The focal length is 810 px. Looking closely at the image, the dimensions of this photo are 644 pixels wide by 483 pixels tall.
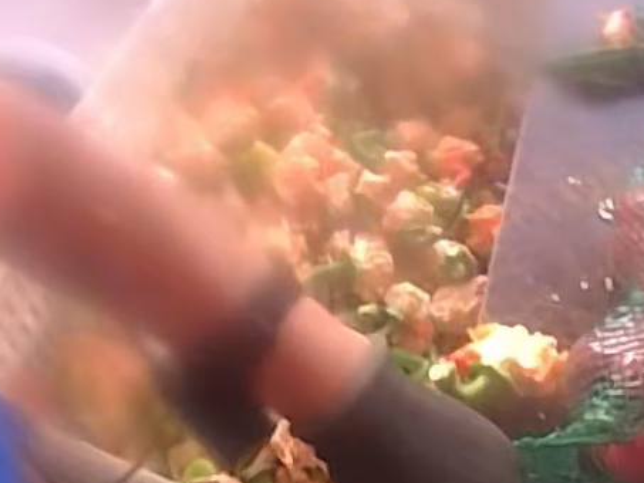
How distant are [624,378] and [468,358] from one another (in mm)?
100

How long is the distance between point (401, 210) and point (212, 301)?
33.8 cm

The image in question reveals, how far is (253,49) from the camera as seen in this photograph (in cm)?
95.3

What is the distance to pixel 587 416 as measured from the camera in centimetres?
42.5

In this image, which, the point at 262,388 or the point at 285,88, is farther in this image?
the point at 285,88

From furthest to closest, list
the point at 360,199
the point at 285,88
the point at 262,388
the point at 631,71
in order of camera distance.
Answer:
the point at 285,88 → the point at 360,199 → the point at 631,71 → the point at 262,388

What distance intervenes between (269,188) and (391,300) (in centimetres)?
14.9

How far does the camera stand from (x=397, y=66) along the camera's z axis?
2.831 feet

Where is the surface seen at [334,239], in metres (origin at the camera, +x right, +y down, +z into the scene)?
(0.009, -0.001, 0.659)

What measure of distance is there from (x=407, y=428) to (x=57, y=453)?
23.2cm

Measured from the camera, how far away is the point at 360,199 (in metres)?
0.681

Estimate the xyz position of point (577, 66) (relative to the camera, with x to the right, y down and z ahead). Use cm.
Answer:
(19.0, -13.0, 62.3)

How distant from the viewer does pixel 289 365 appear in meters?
0.369

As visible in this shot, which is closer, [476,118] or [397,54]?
[476,118]

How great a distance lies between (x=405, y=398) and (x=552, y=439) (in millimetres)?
100

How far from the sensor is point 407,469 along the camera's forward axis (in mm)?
379

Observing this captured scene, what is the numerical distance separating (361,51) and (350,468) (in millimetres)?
604

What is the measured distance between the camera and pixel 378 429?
14.98 inches

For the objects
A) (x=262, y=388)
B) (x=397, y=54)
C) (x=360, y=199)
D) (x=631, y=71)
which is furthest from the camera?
(x=397, y=54)

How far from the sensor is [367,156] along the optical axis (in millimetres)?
705

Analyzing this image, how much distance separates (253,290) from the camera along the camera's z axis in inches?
14.65

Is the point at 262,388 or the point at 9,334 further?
the point at 9,334

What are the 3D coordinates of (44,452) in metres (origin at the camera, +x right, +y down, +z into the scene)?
(-0.172, 0.131, 0.483)
